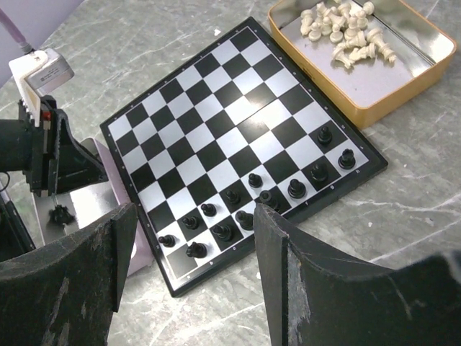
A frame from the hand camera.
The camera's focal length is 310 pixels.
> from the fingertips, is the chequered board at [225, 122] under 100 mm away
no
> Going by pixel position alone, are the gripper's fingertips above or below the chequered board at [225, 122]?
below
